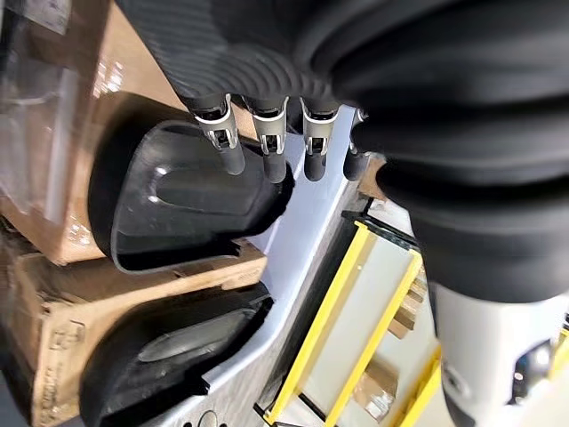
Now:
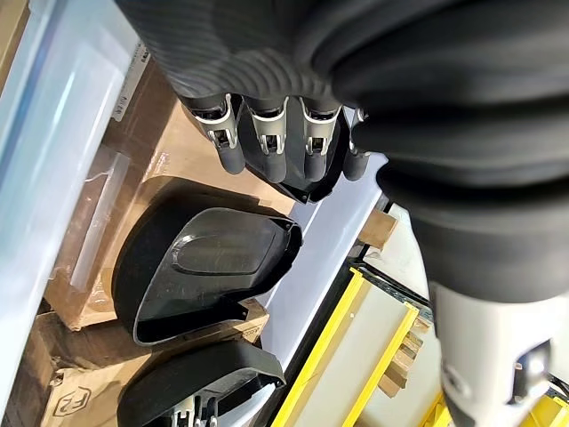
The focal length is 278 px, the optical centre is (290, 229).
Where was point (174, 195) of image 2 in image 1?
[134, 115]
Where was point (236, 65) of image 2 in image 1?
on the gripper
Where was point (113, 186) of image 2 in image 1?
[67, 107]
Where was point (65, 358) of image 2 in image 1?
[50, 293]
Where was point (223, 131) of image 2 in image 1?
on the gripper
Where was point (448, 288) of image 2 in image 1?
on the gripper
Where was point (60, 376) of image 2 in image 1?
[47, 310]
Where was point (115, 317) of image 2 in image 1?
[100, 253]
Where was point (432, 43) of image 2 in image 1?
on the gripper
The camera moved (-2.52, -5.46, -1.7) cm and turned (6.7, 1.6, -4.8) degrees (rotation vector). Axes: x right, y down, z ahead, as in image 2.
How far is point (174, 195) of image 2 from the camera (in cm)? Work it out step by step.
Match in image 1: (134, 115)
Lens distortion: small
Without the rotation = (134, 115) rotated by (-6.7, -1.6, 4.8) degrees = (139, 138)
Disparity in y = 138 - 195 = -57 px
Pixels from centre = 138 - 229 = -91 px
Depth = (focal length * move down - pixels from centre * move ahead) / disparity = (278 * (-5.46) - (-91) * (-1.7)) / (-57) = (-1517.88 - 154.7) / (-57) = -1672.58 / (-57) = 29.3 cm
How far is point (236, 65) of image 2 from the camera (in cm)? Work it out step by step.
Match in image 1: it moves with the camera, so can't triangulate
Depth: about 7.8 cm
